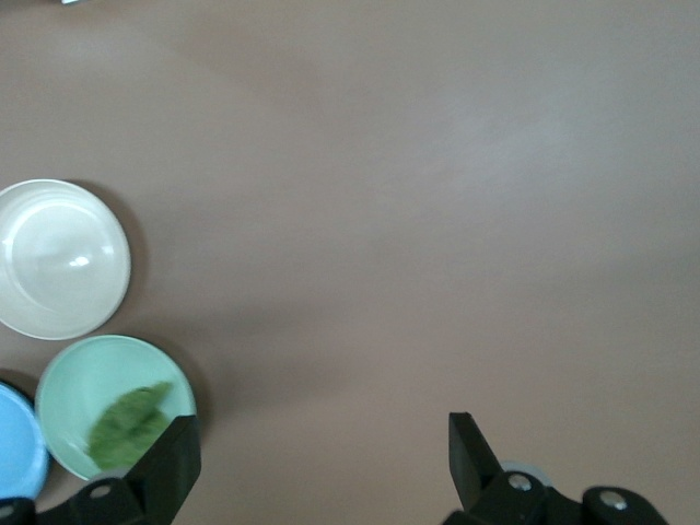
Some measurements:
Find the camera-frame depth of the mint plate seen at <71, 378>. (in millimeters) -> 524
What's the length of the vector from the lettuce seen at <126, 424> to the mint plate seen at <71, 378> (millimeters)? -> 91
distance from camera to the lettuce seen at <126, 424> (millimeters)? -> 516
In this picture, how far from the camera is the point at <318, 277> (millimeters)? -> 530
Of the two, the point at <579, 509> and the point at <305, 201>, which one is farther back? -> point at <305, 201>
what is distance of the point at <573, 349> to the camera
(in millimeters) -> 530
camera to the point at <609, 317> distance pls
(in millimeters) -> 526
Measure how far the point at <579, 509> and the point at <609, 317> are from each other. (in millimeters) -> 504
